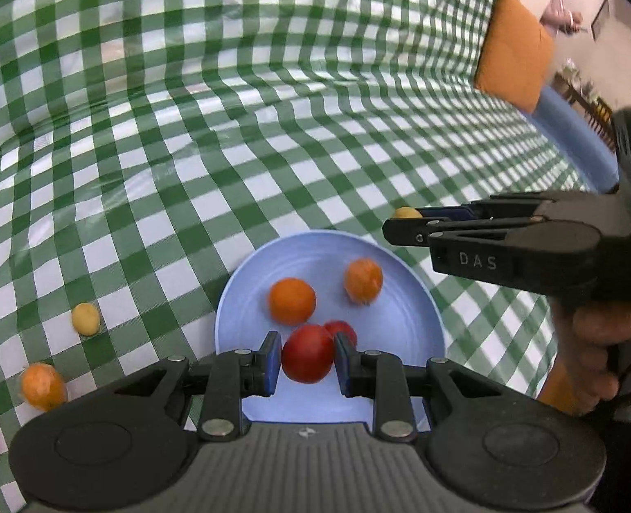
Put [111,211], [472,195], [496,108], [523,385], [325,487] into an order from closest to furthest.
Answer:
[325,487] → [111,211] → [523,385] → [472,195] → [496,108]

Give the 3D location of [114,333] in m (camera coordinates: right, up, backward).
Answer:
(-0.169, -0.064, -0.209)

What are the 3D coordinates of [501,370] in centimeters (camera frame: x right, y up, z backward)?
(21.4, -12.9, -28.4)

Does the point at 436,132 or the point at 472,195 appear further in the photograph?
the point at 436,132

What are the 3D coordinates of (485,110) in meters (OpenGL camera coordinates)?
(0.505, 0.435, -0.725)

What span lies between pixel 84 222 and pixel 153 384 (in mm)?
258

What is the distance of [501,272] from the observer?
11.2cm

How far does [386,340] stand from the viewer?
267mm

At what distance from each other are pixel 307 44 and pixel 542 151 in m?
0.819

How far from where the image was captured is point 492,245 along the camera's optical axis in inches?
4.44

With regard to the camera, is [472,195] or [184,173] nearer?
[184,173]

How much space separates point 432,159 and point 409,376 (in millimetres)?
442

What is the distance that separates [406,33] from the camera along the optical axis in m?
0.545

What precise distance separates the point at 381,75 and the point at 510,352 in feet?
1.926

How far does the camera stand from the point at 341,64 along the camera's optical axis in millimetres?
536

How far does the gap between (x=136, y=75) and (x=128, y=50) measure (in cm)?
4.4

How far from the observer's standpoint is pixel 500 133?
67.0 centimetres

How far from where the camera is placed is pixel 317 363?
141 mm

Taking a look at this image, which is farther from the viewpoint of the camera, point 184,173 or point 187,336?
point 184,173

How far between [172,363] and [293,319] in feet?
0.512

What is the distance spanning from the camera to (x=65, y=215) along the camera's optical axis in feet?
0.775

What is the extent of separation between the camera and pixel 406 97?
56.8cm

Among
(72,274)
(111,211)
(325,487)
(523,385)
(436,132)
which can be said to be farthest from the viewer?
(436,132)
